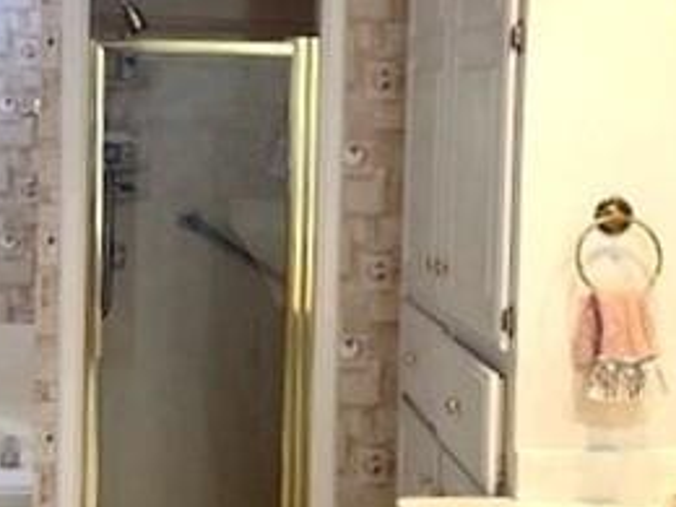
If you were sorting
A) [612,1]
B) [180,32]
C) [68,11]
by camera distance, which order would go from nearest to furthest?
[612,1] → [68,11] → [180,32]

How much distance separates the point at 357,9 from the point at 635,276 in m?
1.15

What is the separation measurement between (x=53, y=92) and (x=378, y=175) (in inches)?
33.4

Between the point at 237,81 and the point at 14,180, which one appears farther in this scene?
the point at 14,180

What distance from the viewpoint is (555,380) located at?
2.41 m

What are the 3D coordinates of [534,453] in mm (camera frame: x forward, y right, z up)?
(2416, 358, -366)

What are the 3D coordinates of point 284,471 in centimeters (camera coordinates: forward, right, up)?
(350, -15, -59)

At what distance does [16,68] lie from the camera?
4541mm

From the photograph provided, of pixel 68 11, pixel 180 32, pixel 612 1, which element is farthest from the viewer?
pixel 180 32

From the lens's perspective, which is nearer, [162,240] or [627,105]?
[627,105]

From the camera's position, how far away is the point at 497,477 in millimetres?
2458

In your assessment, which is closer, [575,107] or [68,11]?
[575,107]

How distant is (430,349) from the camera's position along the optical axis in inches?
117

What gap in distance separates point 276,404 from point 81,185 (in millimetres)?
835

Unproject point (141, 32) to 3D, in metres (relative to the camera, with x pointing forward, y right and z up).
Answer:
(3.93, -0.61, 0.69)

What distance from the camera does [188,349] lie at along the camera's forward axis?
3.52m

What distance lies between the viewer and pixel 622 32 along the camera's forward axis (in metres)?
2.35

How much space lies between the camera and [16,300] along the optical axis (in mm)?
4623

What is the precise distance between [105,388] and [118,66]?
0.86 meters

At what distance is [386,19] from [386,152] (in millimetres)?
337

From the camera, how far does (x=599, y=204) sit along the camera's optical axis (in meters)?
2.38

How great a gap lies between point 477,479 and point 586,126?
0.72 metres

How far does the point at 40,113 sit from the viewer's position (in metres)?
3.11
